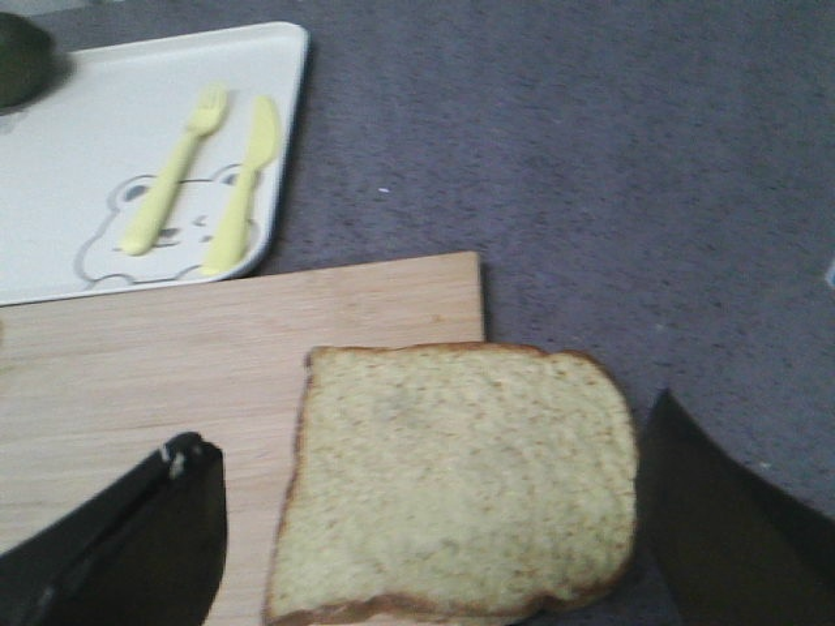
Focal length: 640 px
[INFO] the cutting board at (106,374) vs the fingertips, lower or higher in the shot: higher
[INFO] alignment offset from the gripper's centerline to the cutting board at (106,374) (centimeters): left: 16.3, then down: 8.4
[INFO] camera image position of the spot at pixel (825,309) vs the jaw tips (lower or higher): higher
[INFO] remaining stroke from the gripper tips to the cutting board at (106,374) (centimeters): 20.1
